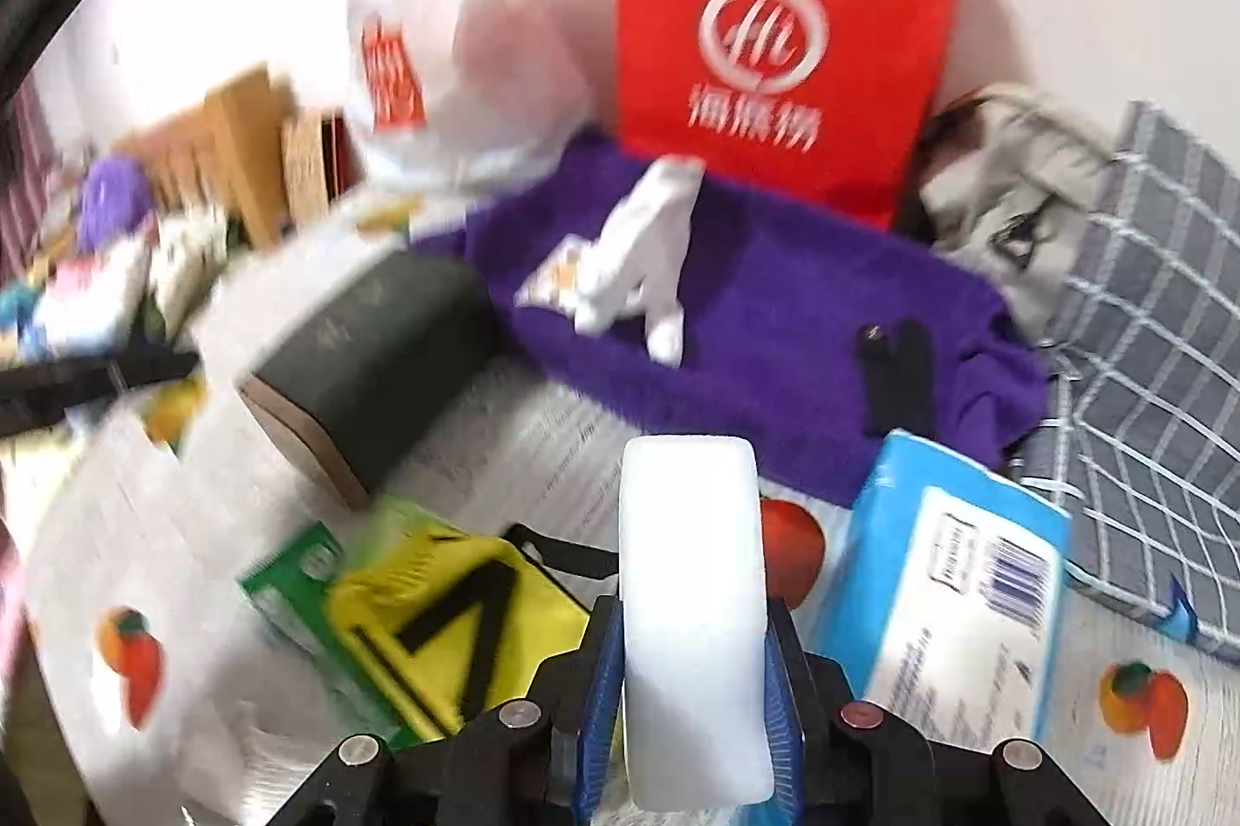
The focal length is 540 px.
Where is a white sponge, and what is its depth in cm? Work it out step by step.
Pixel: (691, 625)
Endpoints: (624, 627), (766, 621)
Size in the image = √((766 − 624)² + (627 − 621)²) = 142 px
Real size ≈ 3.0 cm
Distance from the camera = focal length × real size ÷ size in the image = 540 × 3.0 ÷ 142 = 11.4 cm
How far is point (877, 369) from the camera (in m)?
0.299
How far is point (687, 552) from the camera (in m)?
0.112
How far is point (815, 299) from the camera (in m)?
0.333
